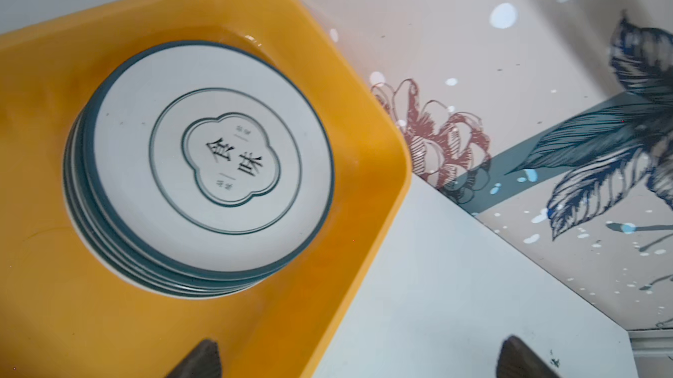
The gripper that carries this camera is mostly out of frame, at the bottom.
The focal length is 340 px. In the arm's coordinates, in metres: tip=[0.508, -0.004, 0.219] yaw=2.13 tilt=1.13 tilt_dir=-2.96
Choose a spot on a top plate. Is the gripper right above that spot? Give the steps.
Top plate: pixel (207, 152)
Where the gripper would land: (170, 369)
Error right in the picture: about -0.017 m, after correcting for the viewing angle (in raw pixels, the point is right of the landing spot)
Error up in the picture: about 0.135 m
Picture right, in the arm's axes = (cos(yaw), sin(yaw)) = (cos(2.13), sin(2.13)) = (-0.531, 0.848)
Picture up, in the arm's axes = (-sin(yaw), cos(yaw)) = (-0.848, -0.531)
Move = error right * picture right + error up * picture up = -0.017 * (-0.531, 0.848) + 0.135 * (-0.848, -0.531) = (-0.105, -0.086) m
Target = tip + move = (0.508, -0.004) + (-0.105, -0.086) = (0.403, -0.090) m
Distance to move = sqrt((-0.105)^2 + (-0.086)^2) = 0.136 m
Lined up (within 0.02 m)? 0.136 >= 0.02, so no
